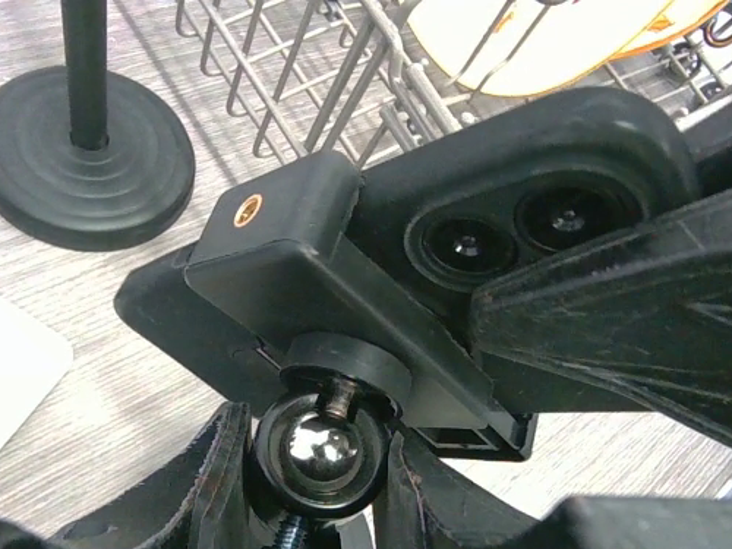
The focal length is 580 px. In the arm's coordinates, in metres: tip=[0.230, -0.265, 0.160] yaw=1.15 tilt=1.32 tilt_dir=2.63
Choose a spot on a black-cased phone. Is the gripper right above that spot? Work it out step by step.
Black-cased phone: at (521, 218)
Where the gripper would land: (311, 425)
Gap right in the image ≈ 0.010 m
Gap up in the image ≈ 0.012 m
Image right, in the arm's axes = (cos(yaw), sin(yaw)) = (cos(1.15), sin(1.15)) = (0.408, 0.913)
Image up, in the arm's axes = (-sin(yaw), cos(yaw)) = (-0.913, 0.408)
Move = gap right × image right + gap up × image up = 0.010 × (0.408, 0.913) + 0.012 × (-0.913, 0.408) = (-0.007, 0.014) m
Target = tip + move = (0.230, -0.265) + (-0.007, 0.014) = (0.223, -0.251) m
Length of the move = √((-0.007)² + 0.014²) = 0.016 m
Lined up (within 0.02 m)? 0.016 < 0.02, so yes
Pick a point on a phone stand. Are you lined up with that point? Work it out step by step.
Phone stand: at (344, 363)
Where the gripper would land: (311, 425)
Gap right in the image ≈ -0.007 m, after correcting for the viewing angle (in raw pixels, the point is right of the landing spot)
Gap up in the image ≈ -0.002 m
Image right, in the arm's axes = (cos(yaw), sin(yaw)) = (cos(1.15), sin(1.15)) = (0.408, 0.913)
Image up, in the arm's axes = (-sin(yaw), cos(yaw)) = (-0.913, 0.408)
Move = gap right × image right + gap up × image up = -0.007 × (0.408, 0.913) + (-0.002) × (-0.913, 0.408) = (-0.001, -0.007) m
Target = tip + move = (0.230, -0.265) + (-0.001, -0.007) = (0.229, -0.272) m
Length of the move = √((-0.001)² + (-0.007)²) = 0.007 m
Lined up (within 0.02 m)? 0.007 < 0.02, so yes
